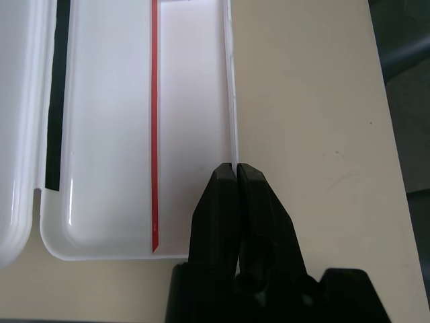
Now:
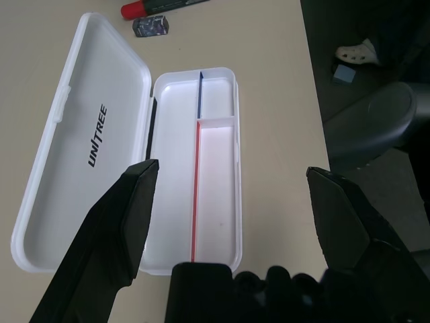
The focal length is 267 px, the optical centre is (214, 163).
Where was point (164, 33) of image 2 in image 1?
out of view
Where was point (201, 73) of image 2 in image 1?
out of view
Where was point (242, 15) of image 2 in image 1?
out of view
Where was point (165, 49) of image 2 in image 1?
out of view
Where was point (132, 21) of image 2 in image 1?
out of view
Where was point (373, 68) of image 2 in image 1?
out of view
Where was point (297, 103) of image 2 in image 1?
out of view
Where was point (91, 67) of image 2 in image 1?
out of view
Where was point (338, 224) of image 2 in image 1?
on the gripper
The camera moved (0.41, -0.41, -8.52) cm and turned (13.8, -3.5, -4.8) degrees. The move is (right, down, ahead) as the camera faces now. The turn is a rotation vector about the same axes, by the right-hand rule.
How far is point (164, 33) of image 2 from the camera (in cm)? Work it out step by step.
Same point in image 1: out of view, so can't triangulate
Depth: about 32.6 cm
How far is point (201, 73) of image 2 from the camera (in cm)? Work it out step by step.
Same point in image 1: out of view, so can't triangulate
Depth: about 27.8 cm
